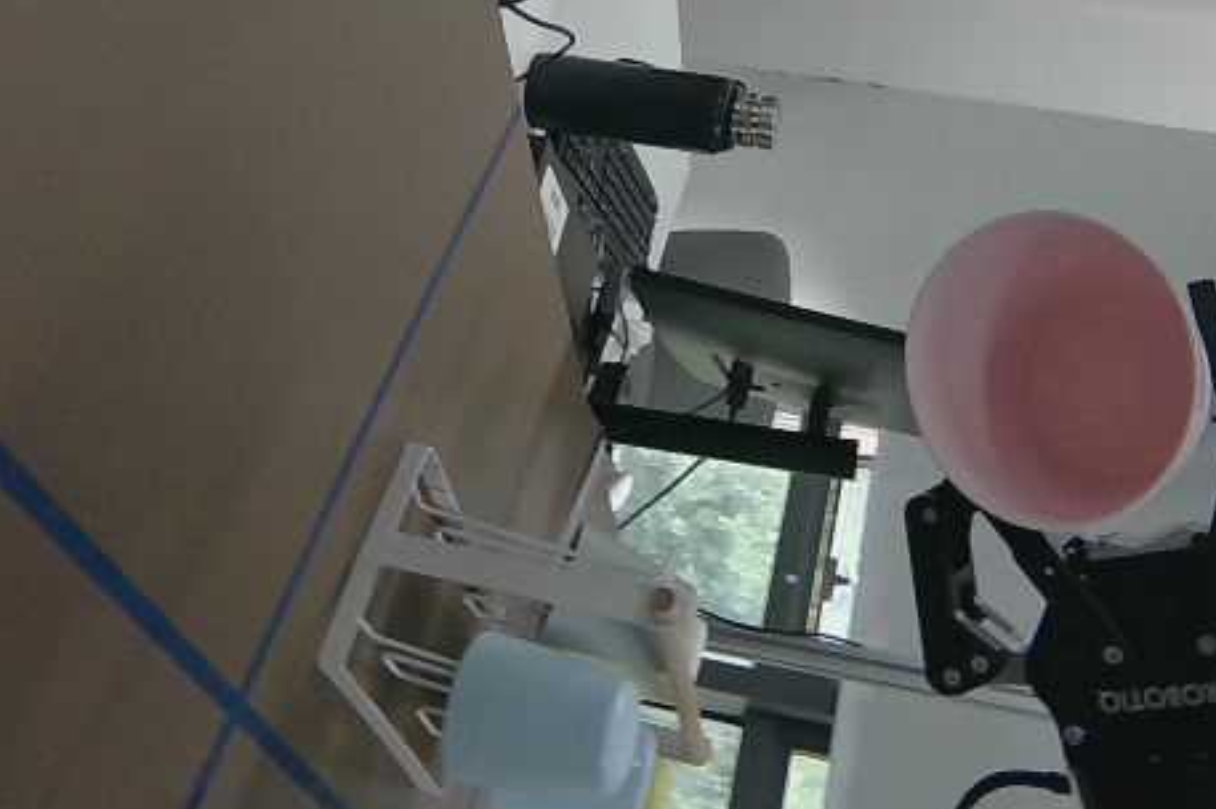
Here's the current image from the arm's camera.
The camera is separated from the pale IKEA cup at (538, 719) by 61.3 cm.
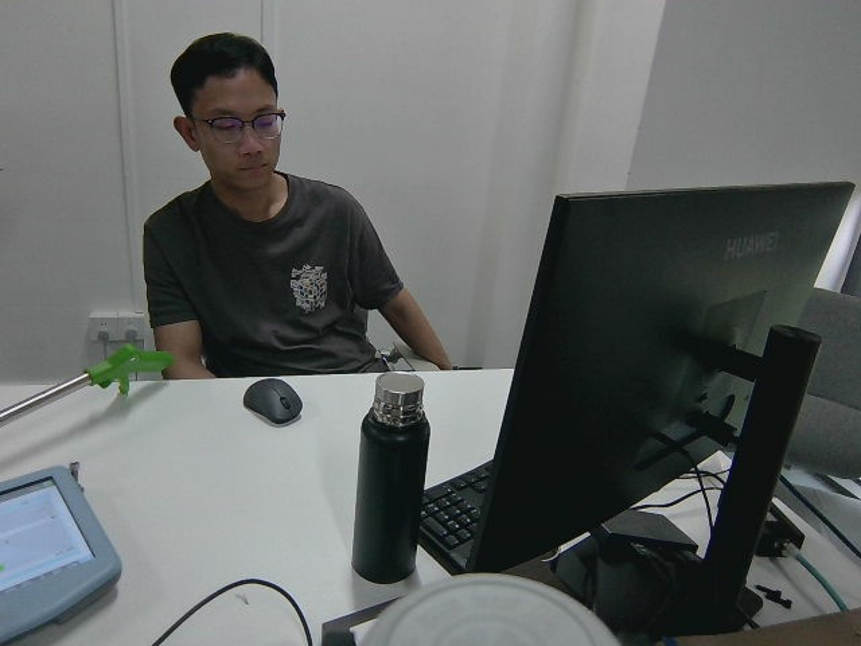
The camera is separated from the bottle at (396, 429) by 60.5 cm.
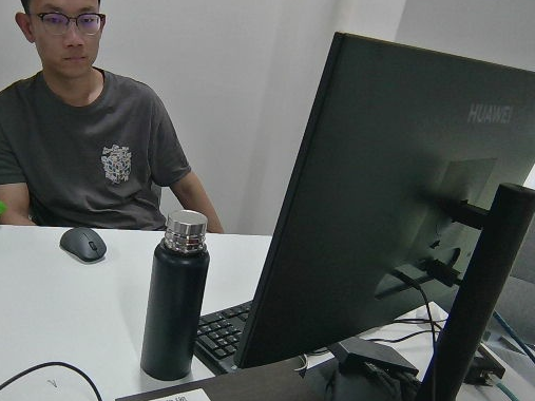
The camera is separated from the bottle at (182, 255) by 58.4 cm.
